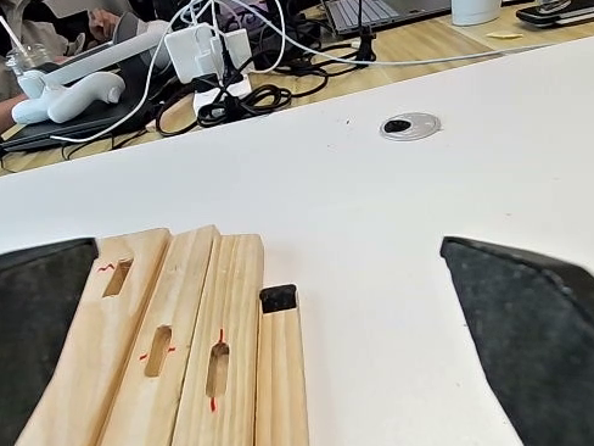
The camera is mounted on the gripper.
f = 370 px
In the real scene, the black-tipped crossbar at (279, 399) and the spot at pixel (472, 137) are separated by 29.0 cm, point to point.
Along the camera's viewing axis, the spot at pixel (247, 140) is 44.0 cm out.
Measured from the camera, the spot at pixel (472, 137) is 34.6 cm away.
The estimated distance from the spot at pixel (548, 150) to the spot at pixel (230, 310) is 27.7 cm.
The black-tipped crossbar at (279, 399) lies at roughly 16.7 cm from the camera.
